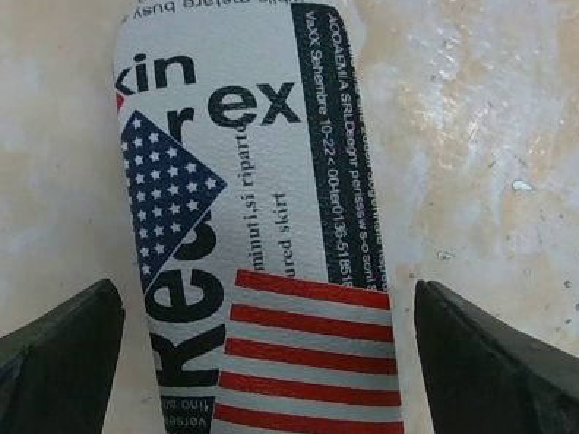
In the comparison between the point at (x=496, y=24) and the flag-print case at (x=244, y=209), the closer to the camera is the flag-print case at (x=244, y=209).
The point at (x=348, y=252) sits 137 millimeters from the camera.
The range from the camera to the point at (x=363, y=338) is 138 millimeters.
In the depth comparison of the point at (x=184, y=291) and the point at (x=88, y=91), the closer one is the point at (x=184, y=291).
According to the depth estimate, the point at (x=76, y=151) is 168 millimeters from the camera.
